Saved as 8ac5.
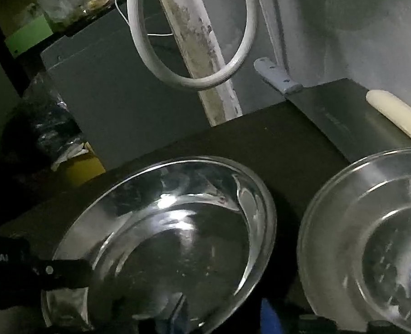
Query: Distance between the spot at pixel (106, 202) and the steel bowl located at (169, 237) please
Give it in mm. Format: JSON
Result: {"estimate_mm": 54}
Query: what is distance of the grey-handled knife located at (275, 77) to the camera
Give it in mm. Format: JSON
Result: {"estimate_mm": 359}
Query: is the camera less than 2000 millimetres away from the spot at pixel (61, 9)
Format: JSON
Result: {"estimate": true}
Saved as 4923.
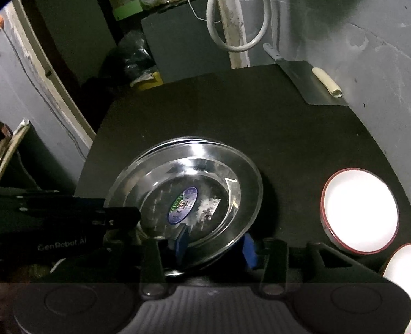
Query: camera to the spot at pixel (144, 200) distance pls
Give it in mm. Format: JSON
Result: {"estimate_mm": 209}
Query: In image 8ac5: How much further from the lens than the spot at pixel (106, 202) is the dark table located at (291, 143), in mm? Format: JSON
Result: {"estimate_mm": 44}
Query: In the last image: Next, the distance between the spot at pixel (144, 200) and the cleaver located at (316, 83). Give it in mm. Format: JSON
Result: {"estimate_mm": 345}
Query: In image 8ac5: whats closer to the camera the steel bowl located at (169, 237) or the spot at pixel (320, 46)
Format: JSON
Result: {"estimate": "steel bowl located at (169, 237)"}
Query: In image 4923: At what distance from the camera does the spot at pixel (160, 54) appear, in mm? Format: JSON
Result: {"estimate_mm": 924}
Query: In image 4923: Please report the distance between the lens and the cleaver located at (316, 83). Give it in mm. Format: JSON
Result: {"estimate_mm": 318}
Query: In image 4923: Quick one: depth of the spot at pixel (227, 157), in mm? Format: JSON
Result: {"estimate_mm": 201}
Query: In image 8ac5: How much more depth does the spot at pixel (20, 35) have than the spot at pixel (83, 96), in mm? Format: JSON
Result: {"estimate_mm": 538}
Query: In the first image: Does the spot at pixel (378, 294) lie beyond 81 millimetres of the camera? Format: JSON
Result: {"estimate": true}
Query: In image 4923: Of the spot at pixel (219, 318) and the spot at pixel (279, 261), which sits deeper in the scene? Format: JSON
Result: {"estimate": "spot at pixel (279, 261)"}
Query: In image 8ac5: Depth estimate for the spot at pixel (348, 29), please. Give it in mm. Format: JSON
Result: {"estimate_mm": 288}
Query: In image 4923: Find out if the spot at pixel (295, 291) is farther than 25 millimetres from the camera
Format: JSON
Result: {"estimate": true}
